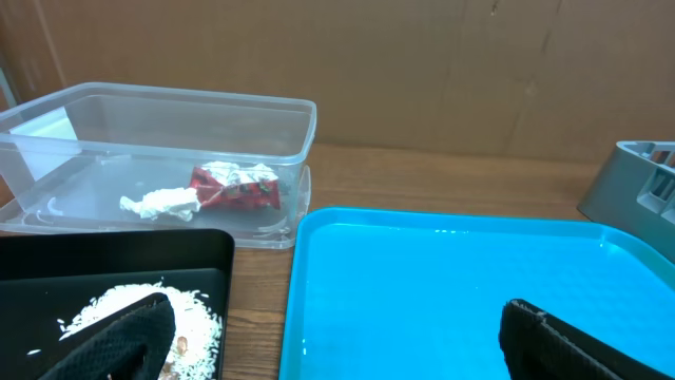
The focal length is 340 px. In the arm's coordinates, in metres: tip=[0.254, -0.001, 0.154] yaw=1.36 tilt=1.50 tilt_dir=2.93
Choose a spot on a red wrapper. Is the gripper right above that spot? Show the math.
Red wrapper: at (237, 188)
Spot straight below the gripper: below the image
Gap right in the image ≈ -0.092 m
Gap up in the image ≈ 0.234 m
Image right, in the arm's axes = (cos(yaw), sin(yaw)) = (cos(1.36), sin(1.36)) = (0.209, 0.978)
Image up, in the arm's axes = (-sin(yaw), cos(yaw)) = (-0.978, 0.209)
Move = gap right × image right + gap up × image up = -0.092 × (0.209, 0.978) + 0.234 × (-0.978, 0.209) = (-0.248, -0.041) m
New position = tip + move = (0.254, -0.001) + (-0.248, -0.041) = (0.006, -0.042) m
Distance to move = √((-0.248)² + (-0.041)²) = 0.251 m
Lined up (within 0.02 m)? 0.251 ≥ 0.02, so no
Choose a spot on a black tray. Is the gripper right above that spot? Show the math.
Black tray: at (63, 259)
Spot straight below the gripper: below the image
Gap right in the image ≈ -0.234 m
Gap up in the image ≈ 0.166 m
Image right, in the arm's axes = (cos(yaw), sin(yaw)) = (cos(1.36), sin(1.36)) = (0.209, 0.978)
Image up, in the arm's axes = (-sin(yaw), cos(yaw)) = (-0.978, 0.209)
Move = gap right × image right + gap up × image up = -0.234 × (0.209, 0.978) + 0.166 × (-0.978, 0.209) = (-0.211, -0.194) m
New position = tip + move = (0.254, -0.001) + (-0.211, -0.194) = (0.043, -0.195) m
Distance to move = √((-0.211)² + (-0.194)²) = 0.287 m
Lined up (within 0.02 m)? 0.287 ≥ 0.02, so no
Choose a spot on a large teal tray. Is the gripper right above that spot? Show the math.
Large teal tray: at (454, 285)
Spot straight below the gripper: below the image
Gap right in the image ≈ 0.131 m
Gap up in the image ≈ 0.182 m
Image right, in the arm's axes = (cos(yaw), sin(yaw)) = (cos(1.36), sin(1.36)) = (0.209, 0.978)
Image up, in the arm's axes = (-sin(yaw), cos(yaw)) = (-0.978, 0.209)
Move = gap right × image right + gap up × image up = 0.131 × (0.209, 0.978) + 0.182 × (-0.978, 0.209) = (-0.151, 0.166) m
New position = tip + move = (0.254, -0.001) + (-0.151, 0.166) = (0.103, 0.165) m
Distance to move = √((-0.151)² + 0.166²) = 0.224 m
Lined up (within 0.02 m)? 0.224 ≥ 0.02, so no
